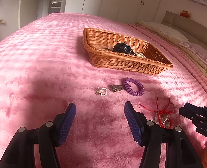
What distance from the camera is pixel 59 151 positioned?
9.9 centimetres

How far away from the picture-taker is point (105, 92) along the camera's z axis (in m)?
0.197

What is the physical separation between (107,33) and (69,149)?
1.199ft

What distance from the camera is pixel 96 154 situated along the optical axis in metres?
0.109

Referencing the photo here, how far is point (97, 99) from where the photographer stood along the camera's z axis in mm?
180

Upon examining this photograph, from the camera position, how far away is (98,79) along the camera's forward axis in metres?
0.222

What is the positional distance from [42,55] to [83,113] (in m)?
0.204

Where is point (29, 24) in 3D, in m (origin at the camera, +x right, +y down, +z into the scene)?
(-0.501, -0.397, 0.455)

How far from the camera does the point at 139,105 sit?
196 millimetres

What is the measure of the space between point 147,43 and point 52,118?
440mm

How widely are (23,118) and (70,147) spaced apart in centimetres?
8.3

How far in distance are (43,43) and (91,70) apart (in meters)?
0.216

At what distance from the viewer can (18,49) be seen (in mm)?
226

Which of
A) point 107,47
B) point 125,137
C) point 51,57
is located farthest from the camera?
point 107,47

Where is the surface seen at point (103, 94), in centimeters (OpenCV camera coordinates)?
(0.0, 2.0, 19.2)

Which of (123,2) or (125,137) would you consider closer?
(125,137)

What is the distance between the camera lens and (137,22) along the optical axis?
4.639 feet

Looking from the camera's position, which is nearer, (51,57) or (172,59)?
(51,57)

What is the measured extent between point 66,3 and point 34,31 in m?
1.697

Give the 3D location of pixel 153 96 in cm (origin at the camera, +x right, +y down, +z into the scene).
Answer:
(12.4, 3.2, 22.8)

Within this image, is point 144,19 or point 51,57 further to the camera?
point 144,19

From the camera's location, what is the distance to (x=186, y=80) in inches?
15.37

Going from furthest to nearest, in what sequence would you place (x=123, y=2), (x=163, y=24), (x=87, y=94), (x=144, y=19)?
1. (x=144, y=19)
2. (x=123, y=2)
3. (x=163, y=24)
4. (x=87, y=94)
